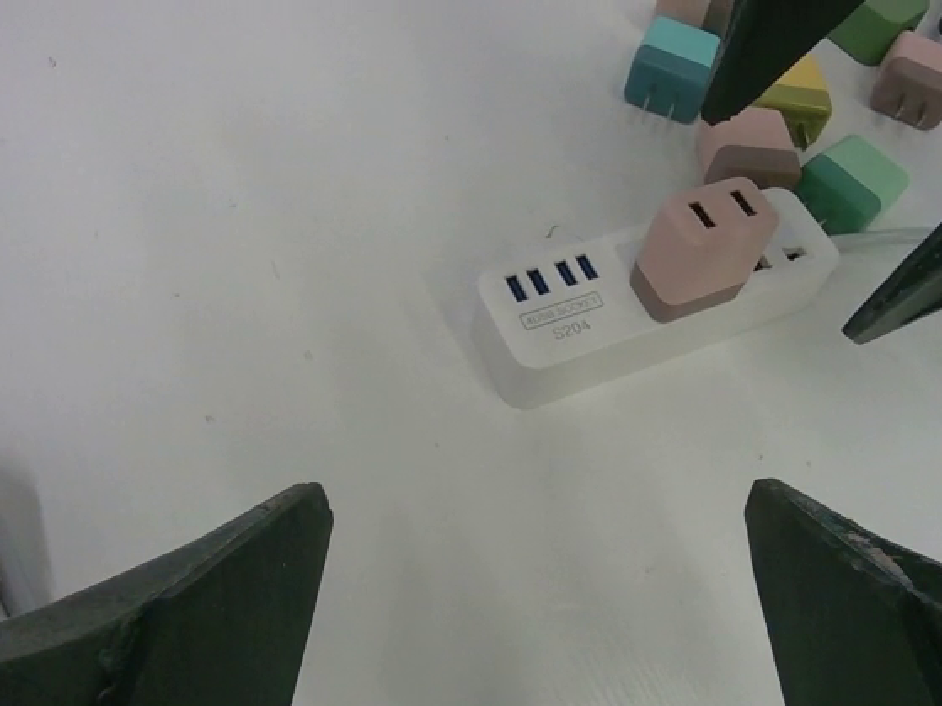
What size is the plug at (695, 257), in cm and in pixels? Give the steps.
True span ~ 5.8 cm
Endpoints: (661, 321), (740, 178)
Apparent span = sqrt((740 - 661)**2 + (321 - 178)**2) = 163 px
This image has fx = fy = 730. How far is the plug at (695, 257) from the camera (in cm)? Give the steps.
Distance = focal length * true span / apparent span = 730 * 5.8 / 163 = 26.0 cm
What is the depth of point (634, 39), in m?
0.412
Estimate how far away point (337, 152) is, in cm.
33.6
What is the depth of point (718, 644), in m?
0.259
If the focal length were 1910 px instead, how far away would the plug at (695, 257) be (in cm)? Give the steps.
Distance = focal length * true span / apparent span = 1910 * 5.8 / 163 = 68.0 cm
